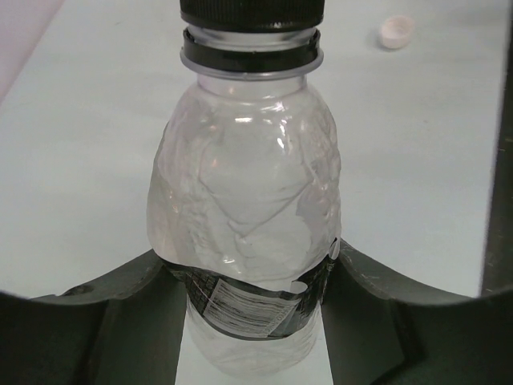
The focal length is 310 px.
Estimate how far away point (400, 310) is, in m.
0.06
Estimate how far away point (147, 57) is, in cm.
44.9
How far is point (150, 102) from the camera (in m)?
0.41
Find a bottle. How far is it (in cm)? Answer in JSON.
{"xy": [244, 200], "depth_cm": 7.4}
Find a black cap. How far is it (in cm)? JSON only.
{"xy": [248, 16], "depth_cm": 5.8}
